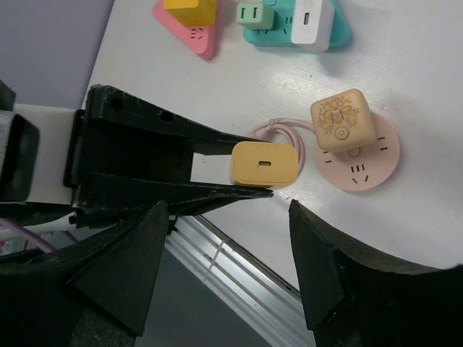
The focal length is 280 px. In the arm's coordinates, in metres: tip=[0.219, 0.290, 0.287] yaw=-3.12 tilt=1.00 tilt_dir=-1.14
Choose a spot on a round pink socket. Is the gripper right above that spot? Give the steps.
Round pink socket: at (357, 169)
Where the gripper would land: (336, 187)
Gap right in the image: about 0.024 m
Gap up in the image: about 0.022 m
Image right, in the arm's axes = (cos(yaw), sin(yaw)) = (cos(-3.12), sin(-3.12)) = (-1.000, -0.022)
Image up, in the arm's axes = (-sin(yaw), cos(yaw)) = (0.022, -1.000)
Move = gap right * image right + gap up * image up = 0.024 * (-1.000, -0.022) + 0.022 * (0.022, -1.000) = (-0.024, -0.023) m
Target = tip + move = (0.219, 0.290) + (-0.024, -0.023) = (0.195, 0.267) m
Distance to move = sqrt((-0.024)^2 + (-0.023)^2) = 0.033 m
Lined up (within 0.02 m)? 0.033 >= 0.02, so no
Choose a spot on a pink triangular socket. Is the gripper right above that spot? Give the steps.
Pink triangular socket: at (200, 39)
Where the gripper would land: (336, 187)
Gap right in the image: about -0.216 m
Gap up in the image: about 0.239 m
Image right, in the arm's axes = (cos(yaw), sin(yaw)) = (cos(-3.12), sin(-3.12)) = (-1.000, -0.022)
Image up, in the arm's axes = (-sin(yaw), cos(yaw)) = (0.022, -1.000)
Move = gap right * image right + gap up * image up = -0.216 * (-1.000, -0.022) + 0.239 * (0.022, -1.000) = (0.221, -0.234) m
Target = tip + move = (0.219, 0.290) + (0.221, -0.234) = (0.440, 0.056) m
Distance to move = sqrt(0.221^2 + (-0.234)^2) = 0.322 m
Lined up (within 0.02 m)? 0.322 >= 0.02, so no
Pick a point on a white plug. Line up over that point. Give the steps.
White plug: at (314, 14)
Where the gripper would land: (336, 187)
Gap right in the image: about -0.011 m
Gap up in the image: about 0.196 m
Image right, in the arm's axes = (cos(yaw), sin(yaw)) = (cos(-3.12), sin(-3.12)) = (-1.000, -0.022)
Image up, in the arm's axes = (-sin(yaw), cos(yaw)) = (0.022, -1.000)
Move = gap right * image right + gap up * image up = -0.011 * (-1.000, -0.022) + 0.196 * (0.022, -1.000) = (0.015, -0.196) m
Target = tip + move = (0.219, 0.290) + (0.015, -0.196) = (0.234, 0.094) m
Distance to move = sqrt(0.015^2 + (-0.196)^2) = 0.197 m
Lined up before the move (within 0.02 m)? 0.197 >= 0.02, so no
